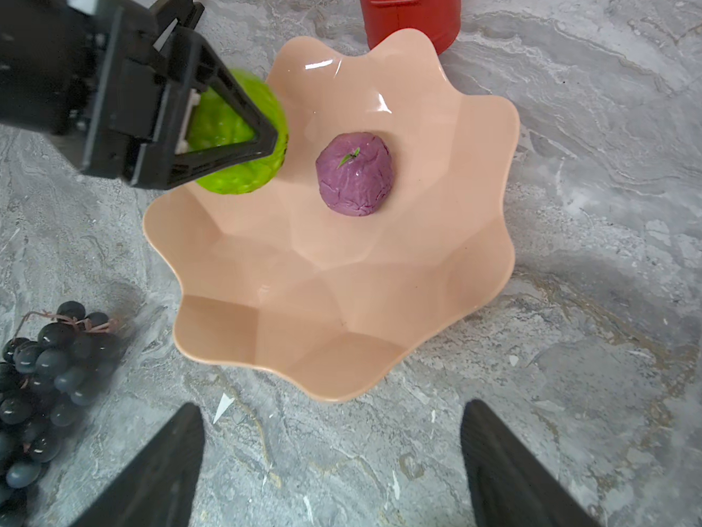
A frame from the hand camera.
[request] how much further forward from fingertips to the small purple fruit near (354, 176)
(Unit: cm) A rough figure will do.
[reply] around 16 centimeters
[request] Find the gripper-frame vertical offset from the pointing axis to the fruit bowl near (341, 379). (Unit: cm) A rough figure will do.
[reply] 6 centimeters down
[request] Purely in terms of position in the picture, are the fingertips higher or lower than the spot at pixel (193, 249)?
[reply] lower
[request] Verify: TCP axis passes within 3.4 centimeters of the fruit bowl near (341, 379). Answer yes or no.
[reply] no
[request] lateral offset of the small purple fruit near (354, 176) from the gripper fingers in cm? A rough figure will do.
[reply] 2 centimeters to the right
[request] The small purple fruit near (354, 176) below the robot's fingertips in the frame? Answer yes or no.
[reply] no
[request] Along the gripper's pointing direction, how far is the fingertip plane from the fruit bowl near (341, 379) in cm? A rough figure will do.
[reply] around 7 centimeters
